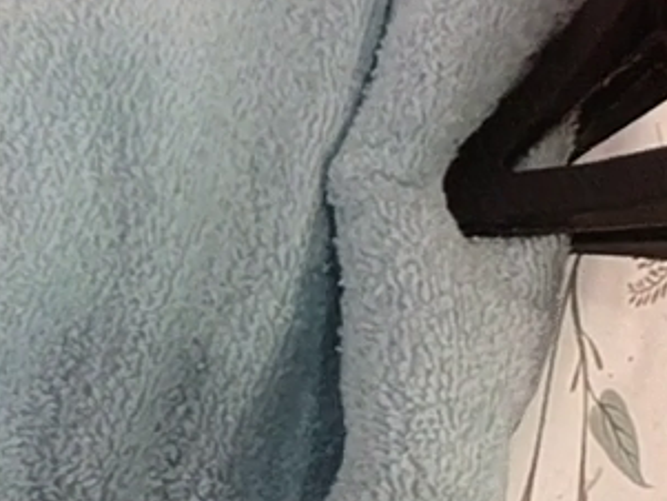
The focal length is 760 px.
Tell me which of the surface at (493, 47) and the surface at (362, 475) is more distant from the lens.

surface at (493, 47)

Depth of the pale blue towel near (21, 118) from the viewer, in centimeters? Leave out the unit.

12.8

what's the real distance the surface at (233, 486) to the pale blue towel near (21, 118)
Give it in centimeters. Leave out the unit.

7.9

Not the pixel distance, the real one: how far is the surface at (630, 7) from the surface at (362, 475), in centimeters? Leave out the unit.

10.1

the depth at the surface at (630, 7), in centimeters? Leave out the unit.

13.7

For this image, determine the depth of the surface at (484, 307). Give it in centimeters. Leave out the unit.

13.7

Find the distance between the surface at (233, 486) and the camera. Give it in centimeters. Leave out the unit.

13.4

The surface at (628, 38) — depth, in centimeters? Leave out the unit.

14.2

